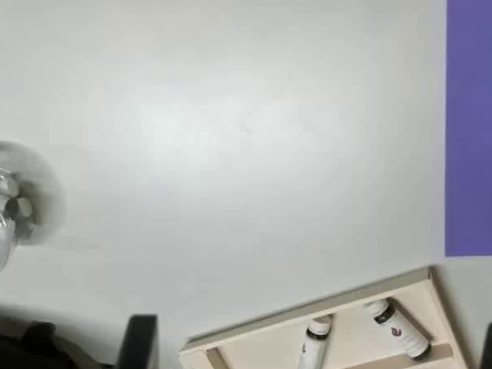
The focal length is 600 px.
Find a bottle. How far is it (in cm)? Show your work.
Location: (383, 311)
Endpoints: (373, 302), (425, 354)
Apparent size = √((425 - 373)² + (354 - 302)²) = 74 px
Real size ≈ 7.7 cm
Distance from the camera = focal length × real size / apparent size = 600 × 7.7 / 74 = 62.4 cm
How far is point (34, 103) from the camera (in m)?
0.62
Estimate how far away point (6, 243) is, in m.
0.63
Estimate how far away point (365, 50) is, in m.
0.52
